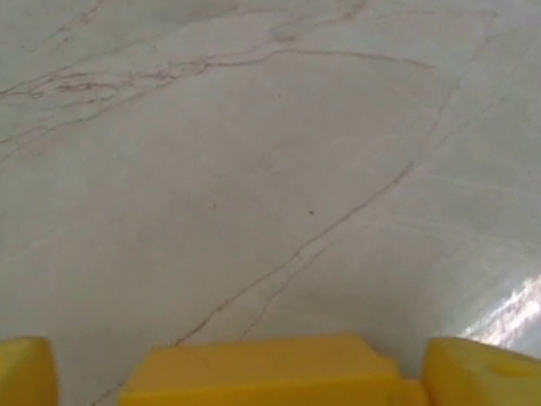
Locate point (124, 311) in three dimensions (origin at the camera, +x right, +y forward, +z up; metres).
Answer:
(-0.027, 0.115, -0.020)

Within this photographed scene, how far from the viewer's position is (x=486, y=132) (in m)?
0.120

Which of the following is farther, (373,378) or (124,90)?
(124,90)

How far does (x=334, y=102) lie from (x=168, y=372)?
0.189 feet

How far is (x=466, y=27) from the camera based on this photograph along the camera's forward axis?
0.120 m

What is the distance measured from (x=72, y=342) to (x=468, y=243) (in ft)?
0.249

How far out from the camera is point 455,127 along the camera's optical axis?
0.393 ft

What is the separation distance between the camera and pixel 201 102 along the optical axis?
0.117m

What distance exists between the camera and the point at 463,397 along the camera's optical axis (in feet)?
0.271

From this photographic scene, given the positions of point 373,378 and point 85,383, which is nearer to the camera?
point 373,378

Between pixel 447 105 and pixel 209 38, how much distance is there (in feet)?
0.158

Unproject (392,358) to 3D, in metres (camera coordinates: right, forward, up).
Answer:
(0.022, 0.118, -0.028)

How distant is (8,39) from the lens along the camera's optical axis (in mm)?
115

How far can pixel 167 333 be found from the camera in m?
0.116

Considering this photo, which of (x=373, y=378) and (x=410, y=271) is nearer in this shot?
(x=373, y=378)

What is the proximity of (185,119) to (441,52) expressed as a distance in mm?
52

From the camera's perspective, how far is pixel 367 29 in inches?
4.70

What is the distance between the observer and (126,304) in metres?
0.115

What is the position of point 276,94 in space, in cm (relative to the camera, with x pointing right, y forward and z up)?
(0.1, 11.8, 2.1)

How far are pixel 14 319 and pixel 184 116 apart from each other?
4.9 centimetres
